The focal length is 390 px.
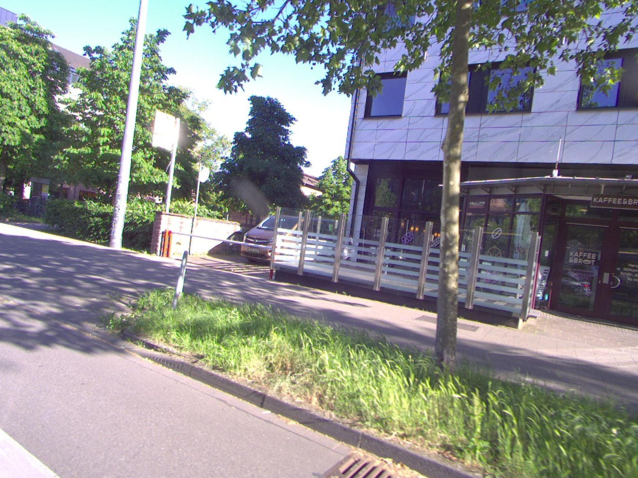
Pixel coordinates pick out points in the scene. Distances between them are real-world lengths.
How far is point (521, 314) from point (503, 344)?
1.83 m

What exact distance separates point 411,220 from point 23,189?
50050 millimetres

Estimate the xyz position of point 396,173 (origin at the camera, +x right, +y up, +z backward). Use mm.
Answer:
(2978, 2414, -15069)

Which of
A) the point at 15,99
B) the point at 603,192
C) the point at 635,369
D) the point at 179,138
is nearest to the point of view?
the point at 635,369

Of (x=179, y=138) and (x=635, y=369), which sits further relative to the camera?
(x=179, y=138)

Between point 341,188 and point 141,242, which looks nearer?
point 141,242

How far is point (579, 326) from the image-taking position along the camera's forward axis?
30.0 ft

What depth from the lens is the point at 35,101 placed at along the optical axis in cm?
2500

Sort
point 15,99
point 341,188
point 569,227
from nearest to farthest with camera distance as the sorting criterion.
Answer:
point 569,227, point 15,99, point 341,188

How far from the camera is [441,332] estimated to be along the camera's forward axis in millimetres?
7178

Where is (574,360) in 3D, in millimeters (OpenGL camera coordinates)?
(4183, -1916, -6169)

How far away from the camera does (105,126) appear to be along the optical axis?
64.7 feet

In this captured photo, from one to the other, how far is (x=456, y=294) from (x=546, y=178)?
24.6 feet

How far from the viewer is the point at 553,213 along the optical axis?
12785mm

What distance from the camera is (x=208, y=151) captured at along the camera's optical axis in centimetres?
4728

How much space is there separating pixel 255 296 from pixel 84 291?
3.24m

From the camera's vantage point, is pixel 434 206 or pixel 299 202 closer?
pixel 434 206

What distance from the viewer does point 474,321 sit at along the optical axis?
8720 millimetres

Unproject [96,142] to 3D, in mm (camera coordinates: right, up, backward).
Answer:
(-10713, 4503, -19856)

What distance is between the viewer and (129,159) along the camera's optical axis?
52.2ft

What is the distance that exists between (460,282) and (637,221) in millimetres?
11144

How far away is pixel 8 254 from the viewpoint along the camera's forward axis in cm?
1129

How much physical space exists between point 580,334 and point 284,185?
67.1 ft
